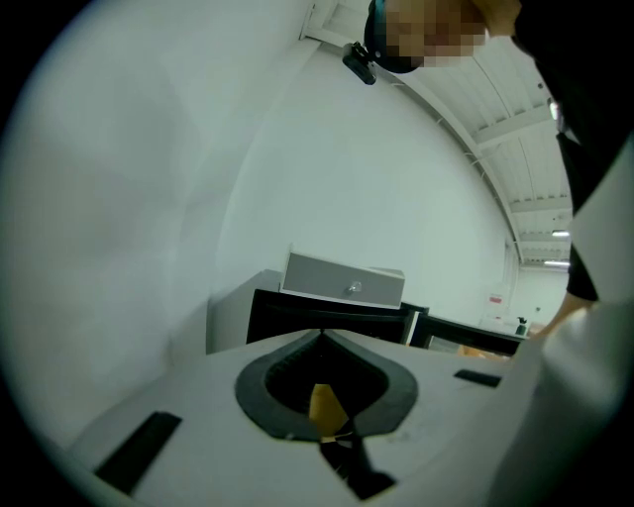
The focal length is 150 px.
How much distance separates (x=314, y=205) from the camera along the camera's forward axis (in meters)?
0.60

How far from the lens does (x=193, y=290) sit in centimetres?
41.2

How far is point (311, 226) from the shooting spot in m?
0.59

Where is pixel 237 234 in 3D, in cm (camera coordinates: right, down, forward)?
(-29.2, -7.0, 49.9)

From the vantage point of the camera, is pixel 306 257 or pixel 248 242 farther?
pixel 248 242

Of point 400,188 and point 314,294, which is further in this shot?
point 400,188

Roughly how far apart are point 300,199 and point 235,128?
1.307ft

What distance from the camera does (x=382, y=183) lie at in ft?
2.34

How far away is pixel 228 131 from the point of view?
0.43 meters

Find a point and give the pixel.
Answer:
[320, 336]

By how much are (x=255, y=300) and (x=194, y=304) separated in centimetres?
39.4

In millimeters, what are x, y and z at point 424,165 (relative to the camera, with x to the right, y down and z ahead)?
(752, -623, 840)

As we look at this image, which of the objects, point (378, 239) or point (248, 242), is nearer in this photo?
point (248, 242)

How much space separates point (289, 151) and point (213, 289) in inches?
24.75

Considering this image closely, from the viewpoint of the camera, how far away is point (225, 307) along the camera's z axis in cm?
47.9

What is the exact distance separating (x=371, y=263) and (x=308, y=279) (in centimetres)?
53.8

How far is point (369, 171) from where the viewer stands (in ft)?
2.25

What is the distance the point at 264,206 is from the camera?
1.739 ft
